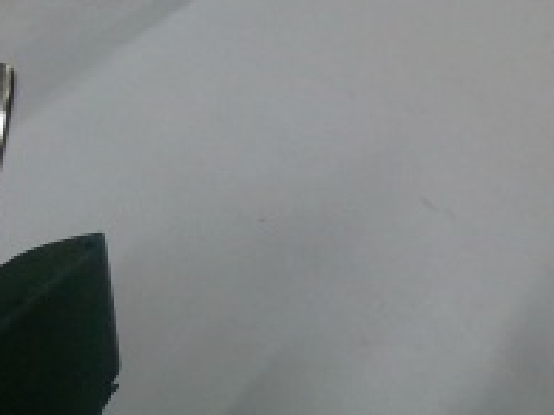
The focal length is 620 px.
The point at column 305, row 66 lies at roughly 18.8 cm from the camera.
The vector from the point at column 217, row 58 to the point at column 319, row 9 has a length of 4.1 cm.
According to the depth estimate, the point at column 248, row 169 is 16.3 cm from the camera.
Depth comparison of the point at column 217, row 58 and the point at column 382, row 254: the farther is the point at column 217, row 58.
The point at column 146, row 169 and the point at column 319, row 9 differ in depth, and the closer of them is the point at column 146, row 169.
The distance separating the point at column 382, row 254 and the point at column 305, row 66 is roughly 6.9 cm.
